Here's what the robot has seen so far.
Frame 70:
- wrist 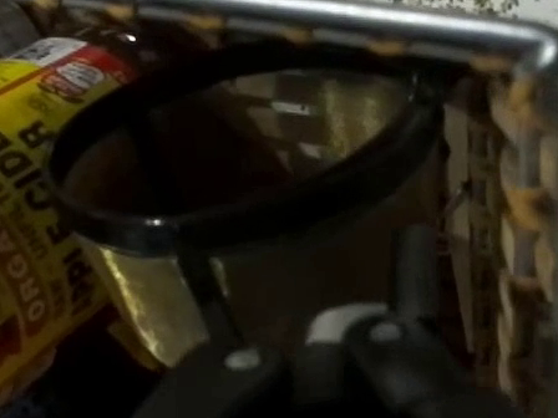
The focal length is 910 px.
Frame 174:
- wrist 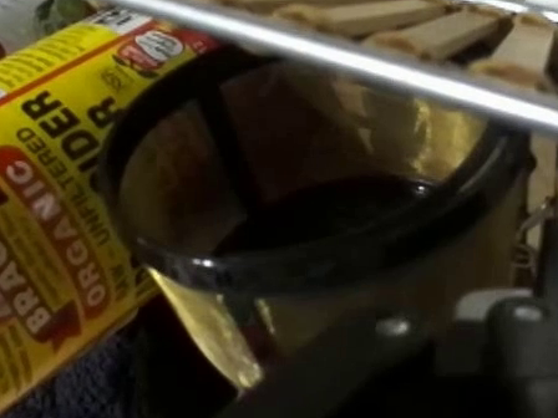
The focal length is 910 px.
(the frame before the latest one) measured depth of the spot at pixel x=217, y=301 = 20 cm
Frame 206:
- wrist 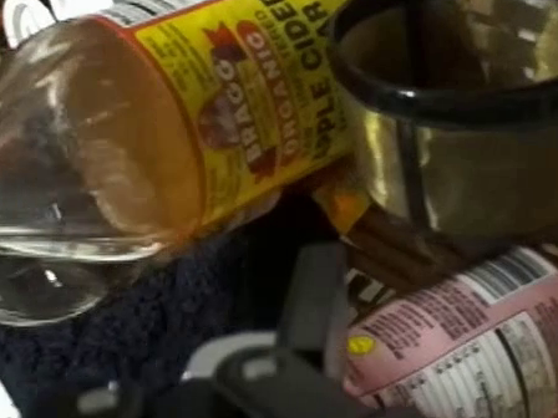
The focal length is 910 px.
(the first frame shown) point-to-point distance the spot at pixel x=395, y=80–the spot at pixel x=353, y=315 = 9 cm
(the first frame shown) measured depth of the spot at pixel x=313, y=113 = 24 cm
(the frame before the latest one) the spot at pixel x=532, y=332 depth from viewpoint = 12 cm
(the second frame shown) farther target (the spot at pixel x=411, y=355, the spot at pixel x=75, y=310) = the spot at pixel x=75, y=310
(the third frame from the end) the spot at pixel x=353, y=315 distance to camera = 13 cm
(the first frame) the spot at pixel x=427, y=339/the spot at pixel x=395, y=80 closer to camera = the spot at pixel x=427, y=339
